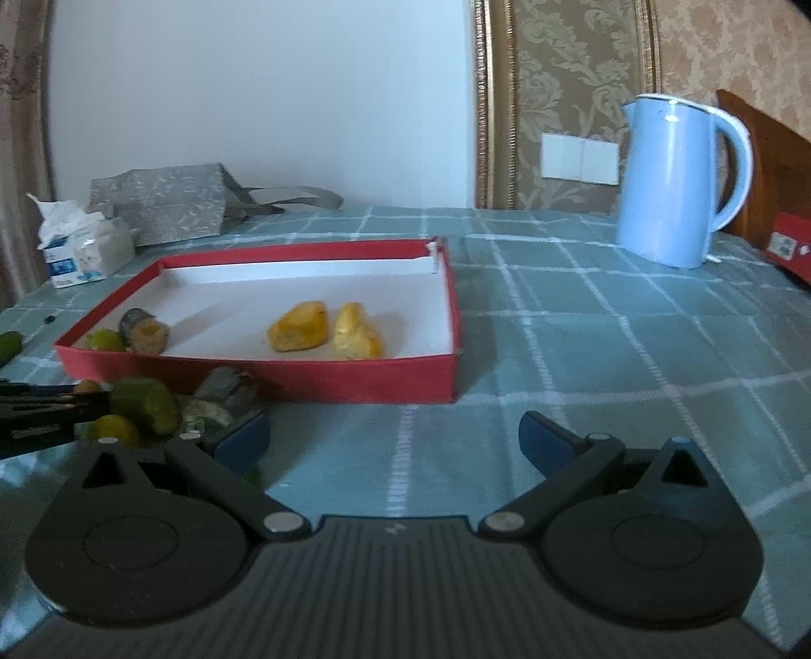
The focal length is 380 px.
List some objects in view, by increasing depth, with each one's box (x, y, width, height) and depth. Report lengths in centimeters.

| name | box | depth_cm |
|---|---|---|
| yellow fruit piece | [89, 414, 51, 34] | 15.9 |
| yellow fruit piece | [86, 328, 40, 24] | 22.8 |
| yellow fruit piece | [333, 302, 51, 57] | 23.6 |
| brown cylindrical piece | [119, 308, 51, 47] | 24.6 |
| yellow fruit piece | [267, 301, 62, 51] | 26.0 |
| red shallow box | [55, 239, 406, 164] | 33.1 |
| light blue kettle | [616, 93, 137, 175] | 39.5 |
| tissue pack | [42, 218, 92, 70] | 41.4 |
| gray patterned bag | [88, 163, 255, 83] | 51.9 |

